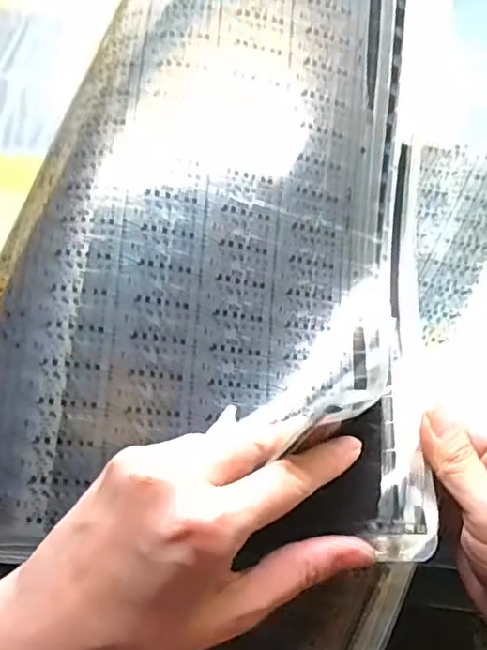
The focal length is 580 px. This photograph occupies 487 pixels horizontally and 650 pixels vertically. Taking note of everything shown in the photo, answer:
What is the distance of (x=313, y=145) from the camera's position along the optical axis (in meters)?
0.344

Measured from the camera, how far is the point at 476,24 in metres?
0.742

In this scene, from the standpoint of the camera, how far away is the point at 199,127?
0.333 m

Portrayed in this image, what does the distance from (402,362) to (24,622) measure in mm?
208

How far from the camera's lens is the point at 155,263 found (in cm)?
30.4

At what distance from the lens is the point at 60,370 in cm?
28.2

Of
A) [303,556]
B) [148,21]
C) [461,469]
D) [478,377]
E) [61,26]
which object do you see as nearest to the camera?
[303,556]

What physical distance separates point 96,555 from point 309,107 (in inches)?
10.27

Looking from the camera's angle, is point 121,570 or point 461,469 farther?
point 461,469

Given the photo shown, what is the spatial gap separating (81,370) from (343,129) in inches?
7.69

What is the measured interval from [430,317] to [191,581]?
201mm

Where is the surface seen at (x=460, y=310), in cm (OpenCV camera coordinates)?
(12.1, -0.6, 32.2)

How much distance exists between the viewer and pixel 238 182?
32.7cm

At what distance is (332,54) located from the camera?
358 mm

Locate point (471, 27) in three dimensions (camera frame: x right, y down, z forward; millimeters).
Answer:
(271, -336, 744)

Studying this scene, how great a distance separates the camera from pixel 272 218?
327 millimetres

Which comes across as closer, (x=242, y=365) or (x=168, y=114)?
(x=242, y=365)

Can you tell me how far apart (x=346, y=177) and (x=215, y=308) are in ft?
0.359

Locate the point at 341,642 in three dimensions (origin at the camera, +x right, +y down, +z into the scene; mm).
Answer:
(41, 138, 229)

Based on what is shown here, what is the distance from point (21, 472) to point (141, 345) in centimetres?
7.9

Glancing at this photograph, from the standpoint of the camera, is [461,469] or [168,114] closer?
[461,469]

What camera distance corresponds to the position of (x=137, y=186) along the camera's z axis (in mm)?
315

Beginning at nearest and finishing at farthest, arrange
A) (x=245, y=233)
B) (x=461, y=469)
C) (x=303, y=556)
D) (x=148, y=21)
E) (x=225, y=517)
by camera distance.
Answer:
1. (x=225, y=517)
2. (x=303, y=556)
3. (x=461, y=469)
4. (x=245, y=233)
5. (x=148, y=21)
